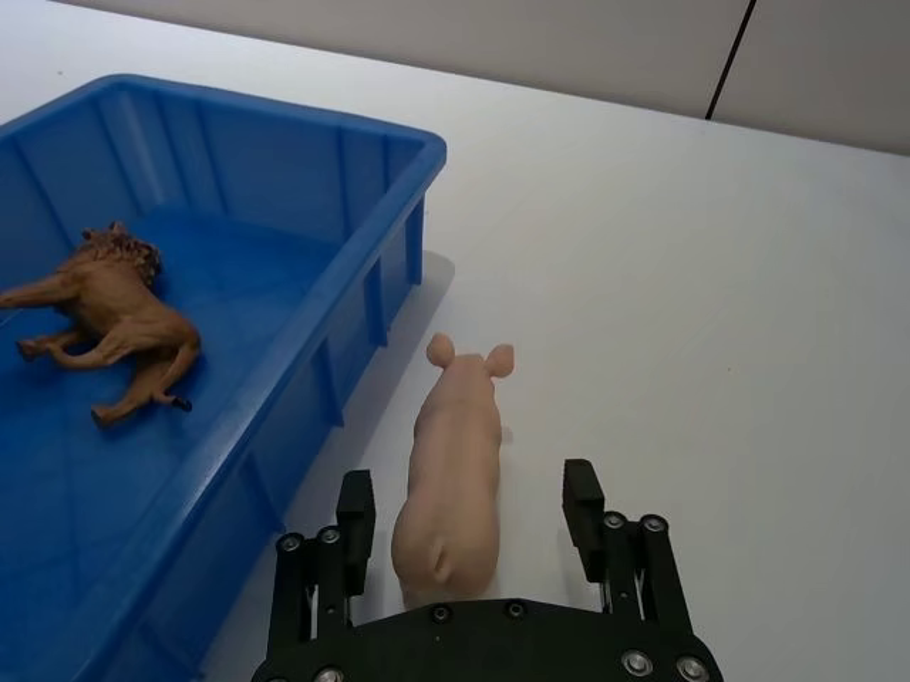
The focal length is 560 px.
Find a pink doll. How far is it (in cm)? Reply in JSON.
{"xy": [452, 483], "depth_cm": 15.6}
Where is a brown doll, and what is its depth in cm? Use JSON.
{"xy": [107, 320], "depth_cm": 22.9}
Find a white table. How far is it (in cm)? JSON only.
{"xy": [684, 283], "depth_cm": 31.0}
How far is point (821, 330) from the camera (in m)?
0.289
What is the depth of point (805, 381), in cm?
26.4
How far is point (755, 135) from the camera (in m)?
0.431
